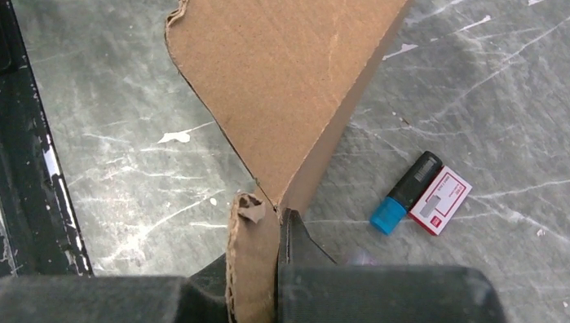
What's the camera depth reading for the blue cap @ <387, 215>?
a. 36 centimeters b. 76 centimeters
a. 36 centimeters
Say which is nearer to the lens: the spot at pixel <64, 51> or the spot at pixel <19, 258>.
a. the spot at pixel <19, 258> b. the spot at pixel <64, 51>
a. the spot at pixel <19, 258>
Tell me which of the spot at pixel <270, 275> and the spot at pixel <25, 55> sits nearer to the lens.
a. the spot at pixel <25, 55> b. the spot at pixel <270, 275>
b. the spot at pixel <270, 275>
The spot at pixel <546, 41> vs the spot at pixel <519, 294>: is the first one farther from the camera?
a. No b. Yes
b. Yes
Could you estimate how far the small red-and-white carton @ <439, 201> is from the camera?
a. 17 centimeters b. 37 centimeters
b. 37 centimeters
